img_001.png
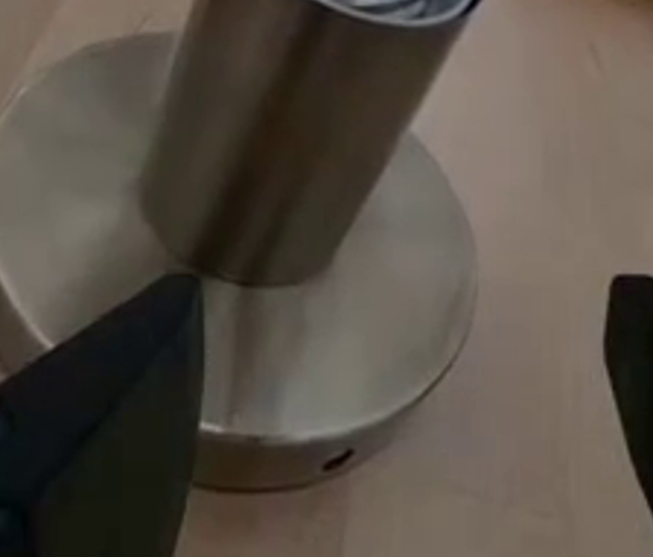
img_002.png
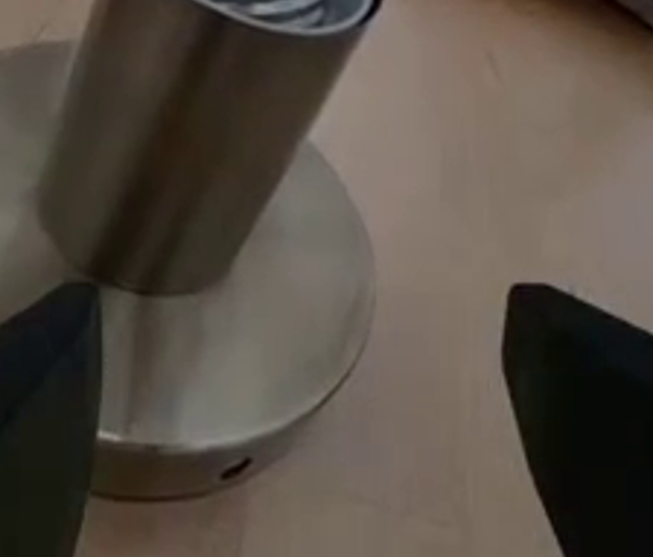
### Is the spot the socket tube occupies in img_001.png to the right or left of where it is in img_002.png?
right

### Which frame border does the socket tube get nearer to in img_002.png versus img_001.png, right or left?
left

